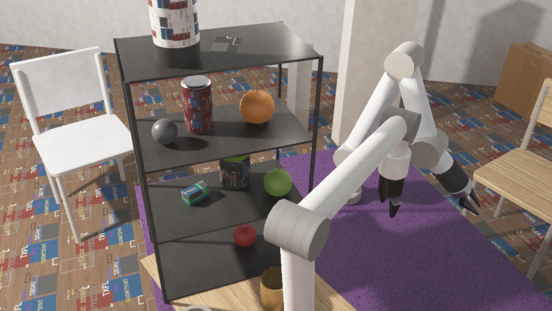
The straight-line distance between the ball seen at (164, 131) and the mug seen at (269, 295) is 47.0 centimeters.
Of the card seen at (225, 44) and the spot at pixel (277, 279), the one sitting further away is the spot at pixel (277, 279).
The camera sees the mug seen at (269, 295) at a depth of 111.8 centimeters.
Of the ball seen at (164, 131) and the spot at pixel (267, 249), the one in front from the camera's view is the ball seen at (164, 131).
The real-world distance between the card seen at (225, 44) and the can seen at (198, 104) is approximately 14.4 centimeters.
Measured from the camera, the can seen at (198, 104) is 101.5 centimeters away.
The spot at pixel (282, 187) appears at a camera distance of 116.1 centimeters.
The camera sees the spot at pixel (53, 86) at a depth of 231.3 centimeters.
